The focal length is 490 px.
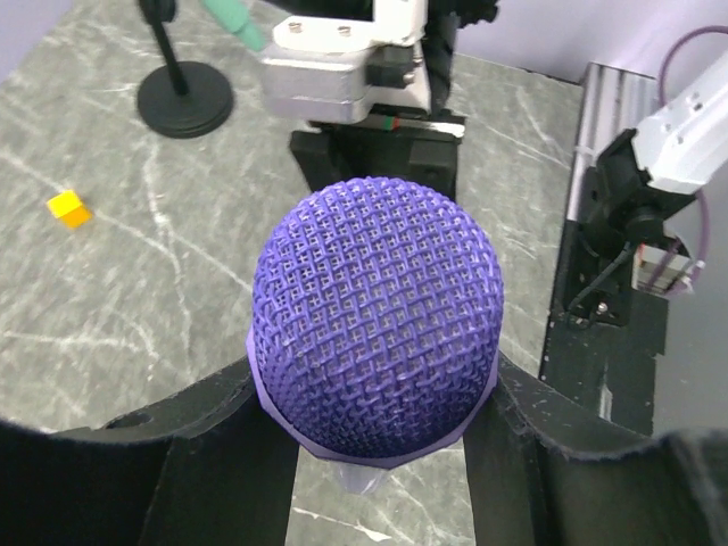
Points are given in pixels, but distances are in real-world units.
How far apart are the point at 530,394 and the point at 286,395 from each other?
0.045 meters

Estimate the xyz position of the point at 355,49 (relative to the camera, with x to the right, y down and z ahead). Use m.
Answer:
(-0.003, -0.083, 0.182)

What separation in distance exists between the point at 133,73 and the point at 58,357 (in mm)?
372

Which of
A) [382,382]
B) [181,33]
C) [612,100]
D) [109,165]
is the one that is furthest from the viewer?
[181,33]

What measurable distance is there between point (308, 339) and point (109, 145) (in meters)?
0.613

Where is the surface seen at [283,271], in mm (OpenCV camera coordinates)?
(-14, 0, 87)

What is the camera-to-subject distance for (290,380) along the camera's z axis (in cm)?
8.6

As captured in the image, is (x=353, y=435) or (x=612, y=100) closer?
(x=353, y=435)

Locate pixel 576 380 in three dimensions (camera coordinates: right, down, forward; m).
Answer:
(0.213, 0.108, 0.474)

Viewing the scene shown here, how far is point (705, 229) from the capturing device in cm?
54.7

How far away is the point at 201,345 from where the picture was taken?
496 millimetres

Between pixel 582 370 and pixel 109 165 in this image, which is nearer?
pixel 582 370

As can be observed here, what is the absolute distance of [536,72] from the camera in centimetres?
70.3

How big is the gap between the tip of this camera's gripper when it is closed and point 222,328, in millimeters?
386

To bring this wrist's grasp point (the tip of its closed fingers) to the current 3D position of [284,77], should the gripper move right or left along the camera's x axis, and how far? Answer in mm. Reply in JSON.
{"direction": "left", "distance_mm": 36}

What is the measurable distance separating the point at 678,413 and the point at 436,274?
498 millimetres

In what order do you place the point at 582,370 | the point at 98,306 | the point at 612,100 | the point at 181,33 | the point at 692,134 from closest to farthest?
the point at 692,134 < the point at 582,370 < the point at 98,306 < the point at 612,100 < the point at 181,33

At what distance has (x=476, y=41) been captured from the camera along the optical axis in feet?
2.241

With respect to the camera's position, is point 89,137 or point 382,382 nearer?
point 382,382

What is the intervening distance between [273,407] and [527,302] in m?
0.464

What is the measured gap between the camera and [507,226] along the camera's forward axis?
1.820 ft

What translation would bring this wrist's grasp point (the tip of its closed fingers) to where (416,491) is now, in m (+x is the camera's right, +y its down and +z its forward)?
(0.041, 0.178, 0.286)

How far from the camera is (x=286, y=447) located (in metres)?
0.115

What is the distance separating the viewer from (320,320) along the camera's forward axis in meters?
0.083

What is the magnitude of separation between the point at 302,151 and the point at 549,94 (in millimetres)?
525

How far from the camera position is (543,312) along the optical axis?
509mm

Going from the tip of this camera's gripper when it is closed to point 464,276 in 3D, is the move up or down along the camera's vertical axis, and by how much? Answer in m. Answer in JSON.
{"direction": "up", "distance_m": 0.018}
